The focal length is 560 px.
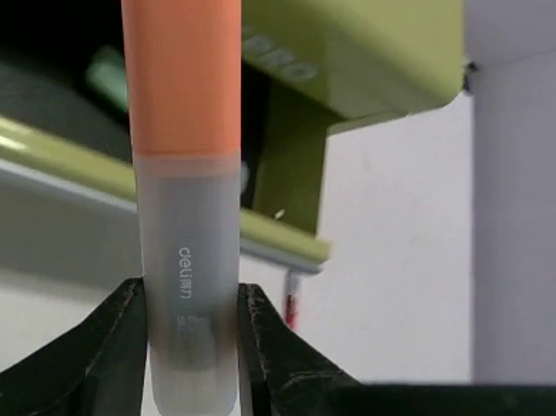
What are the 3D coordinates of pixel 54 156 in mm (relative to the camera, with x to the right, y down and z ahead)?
(-84, -20, 204)

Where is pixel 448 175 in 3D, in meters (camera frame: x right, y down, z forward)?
(0.230, -0.043, 0.798)

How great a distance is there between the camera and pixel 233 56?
115mm

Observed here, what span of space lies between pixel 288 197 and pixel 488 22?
0.583m

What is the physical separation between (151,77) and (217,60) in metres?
0.014

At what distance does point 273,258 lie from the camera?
30.5 cm

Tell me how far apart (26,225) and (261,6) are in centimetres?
20.0

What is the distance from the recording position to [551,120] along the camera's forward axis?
2.808 feet

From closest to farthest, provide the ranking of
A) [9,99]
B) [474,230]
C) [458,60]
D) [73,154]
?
[73,154] < [9,99] < [458,60] < [474,230]

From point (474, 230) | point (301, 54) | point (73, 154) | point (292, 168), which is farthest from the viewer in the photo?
point (474, 230)

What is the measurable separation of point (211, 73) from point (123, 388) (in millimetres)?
64

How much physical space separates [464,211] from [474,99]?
21.6 centimetres

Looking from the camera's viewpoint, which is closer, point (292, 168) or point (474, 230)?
point (292, 168)

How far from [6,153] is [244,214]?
121 mm

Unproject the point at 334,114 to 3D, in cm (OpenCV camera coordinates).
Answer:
(3.4, -5.7, 35.4)

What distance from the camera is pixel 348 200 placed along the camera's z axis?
60.5 centimetres

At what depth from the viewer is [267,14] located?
0.246m

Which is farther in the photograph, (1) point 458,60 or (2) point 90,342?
(1) point 458,60

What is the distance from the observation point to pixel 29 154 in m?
0.197

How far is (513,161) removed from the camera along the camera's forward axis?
0.876 meters

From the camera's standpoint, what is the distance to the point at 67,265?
0.351 meters

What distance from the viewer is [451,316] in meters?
0.757

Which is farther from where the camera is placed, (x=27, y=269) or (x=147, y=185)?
(x=27, y=269)
